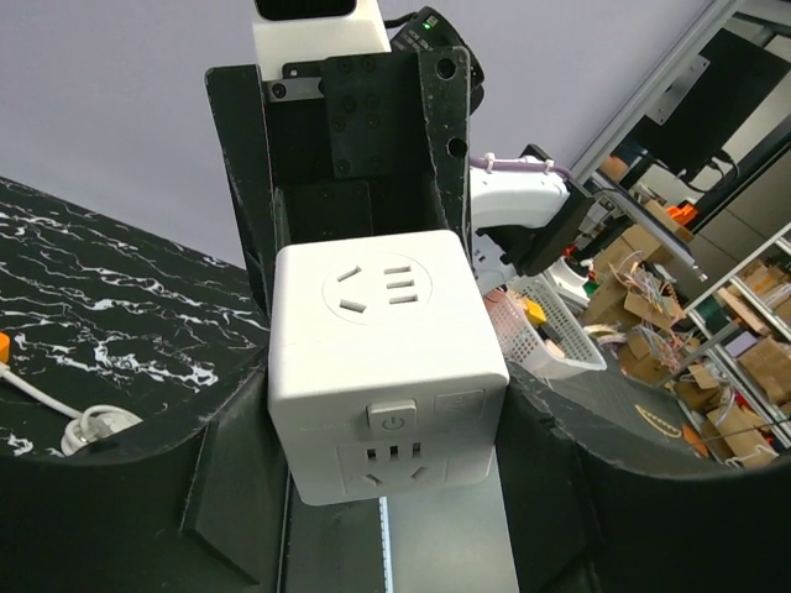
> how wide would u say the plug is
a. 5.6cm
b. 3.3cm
a
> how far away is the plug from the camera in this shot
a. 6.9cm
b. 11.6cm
b
